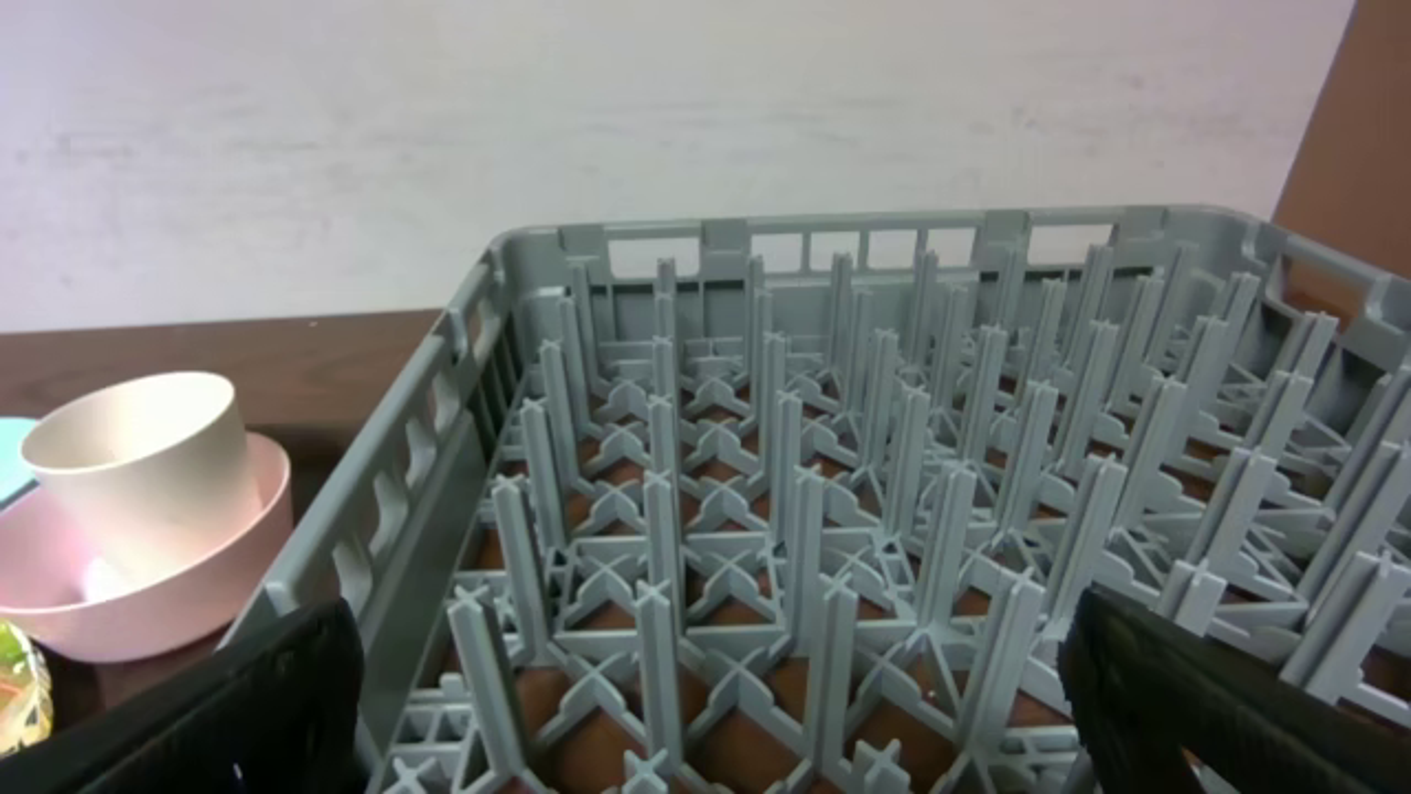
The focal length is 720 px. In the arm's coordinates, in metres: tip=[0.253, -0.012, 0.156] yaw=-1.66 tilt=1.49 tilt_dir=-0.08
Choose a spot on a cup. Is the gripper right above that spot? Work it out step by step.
Cup: pixel (135, 466)
Where the gripper would land: below the picture
Error right in the picture ≈ -0.223 m
Error up in the picture ≈ 0.157 m
Picture right, in the arm's axes = (cos(yaw), sin(yaw)) = (cos(-1.66), sin(-1.66)) = (-0.089, -0.996)
Picture up, in the arm's axes = (-sin(yaw), cos(yaw)) = (0.996, -0.089)
Move = error right × picture right + error up × picture up = -0.223 × (-0.089, -0.996) + 0.157 × (0.996, -0.089) = (0.176, 0.208) m
Target = tip + move = (0.253, -0.012) + (0.176, 0.208) = (0.429, 0.196) m
Distance to move = √(0.176² + 0.208²) = 0.272 m
Lined up (within 0.02 m)? 0.272 ≥ 0.02, so no
